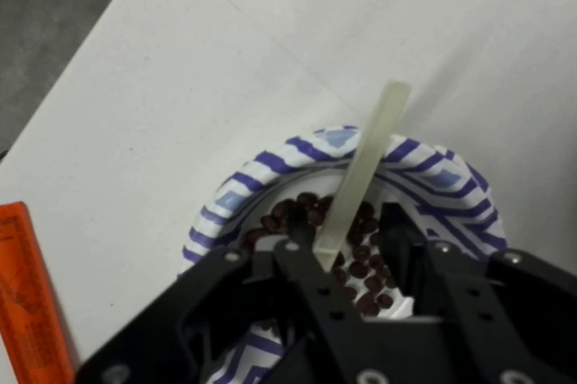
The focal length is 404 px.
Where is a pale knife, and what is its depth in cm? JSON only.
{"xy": [365, 157], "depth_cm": 16.0}
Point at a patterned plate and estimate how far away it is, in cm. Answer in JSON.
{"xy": [249, 178], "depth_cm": 16.1}
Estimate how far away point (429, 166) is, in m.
0.164
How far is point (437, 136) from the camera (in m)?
0.204
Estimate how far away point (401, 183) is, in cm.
18.8
